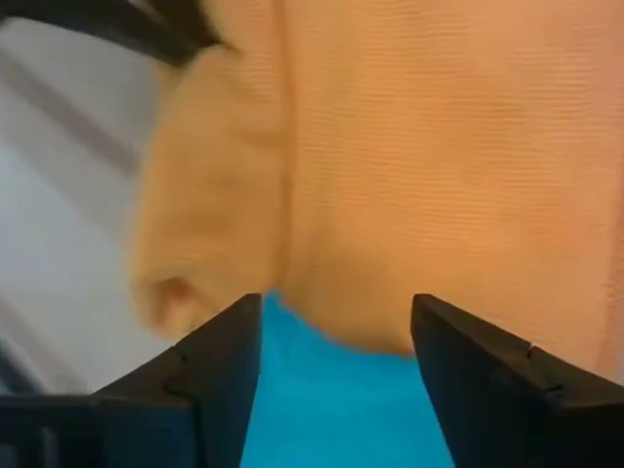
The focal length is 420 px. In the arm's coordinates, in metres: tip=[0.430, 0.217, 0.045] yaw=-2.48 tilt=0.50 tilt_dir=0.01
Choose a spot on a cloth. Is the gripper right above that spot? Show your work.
Cloth: at (342, 411)
Going straight down, the gripper lands at: (380, 276)
Gap right in the picture: about -0.011 m
Gap up in the picture: about -0.052 m
Picture right, in the arm's axes = (cos(yaw), sin(yaw)) = (cos(-2.48), sin(-2.48)) = (-0.789, -0.614)
Picture up, in the arm's axes = (-sin(yaw), cos(yaw)) = (0.614, -0.789)
Move = gap right * picture right + gap up * picture up = -0.011 * (-0.789, -0.614) + (-0.052) * (0.614, -0.789) = (-0.023, 0.048) m
New position = tip + move = (0.430, 0.217) + (-0.023, 0.048) = (0.407, 0.265) m
Distance to move = sqrt((-0.023)^2 + 0.048^2) = 0.053 m
Lined up (within 0.02 m)? 0.053 >= 0.02, so no
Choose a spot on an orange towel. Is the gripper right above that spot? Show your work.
Orange towel: at (403, 138)
Going straight down, the gripper lands at: (380, 276)
Gap right in the picture: about 0.007 m
Gap up in the picture: about 0.051 m
Picture right, in the arm's axes = (cos(yaw), sin(yaw)) = (cos(-2.48), sin(-2.48)) = (-0.789, -0.614)
Picture up, in the arm's axes = (-sin(yaw), cos(yaw)) = (0.614, -0.789)
Move = gap right * picture right + gap up * picture up = 0.007 * (-0.789, -0.614) + 0.051 * (0.614, -0.789) = (0.026, -0.045) m
New position = tip + move = (0.430, 0.217) + (0.026, -0.045) = (0.456, 0.172) m
Distance to move = sqrt(0.026^2 + (-0.045)^2) = 0.052 m
Lined up (within 0.02 m)? 0.052 >= 0.02, so no
